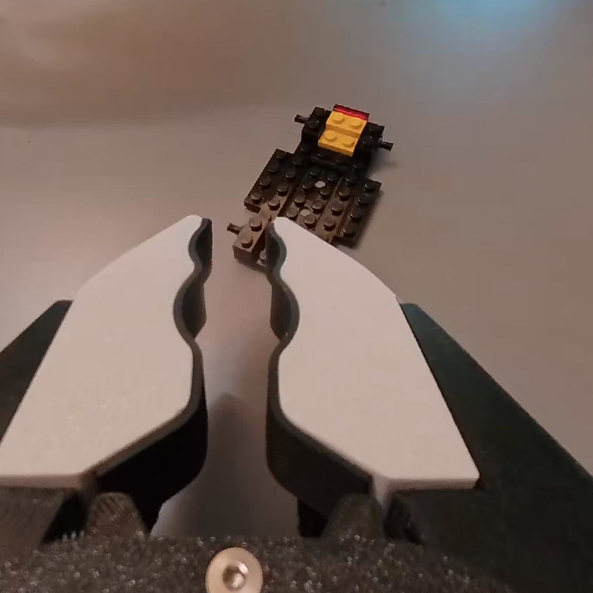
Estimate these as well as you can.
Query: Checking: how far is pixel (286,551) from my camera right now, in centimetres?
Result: 5.4 centimetres
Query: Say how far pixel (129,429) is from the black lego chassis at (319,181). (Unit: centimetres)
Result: 15.1 centimetres
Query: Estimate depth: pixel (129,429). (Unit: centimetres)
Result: 6.8 centimetres
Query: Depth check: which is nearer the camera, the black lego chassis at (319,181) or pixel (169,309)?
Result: pixel (169,309)
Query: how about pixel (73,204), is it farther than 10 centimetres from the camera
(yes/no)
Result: yes
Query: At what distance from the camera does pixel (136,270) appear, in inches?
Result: 3.8 inches
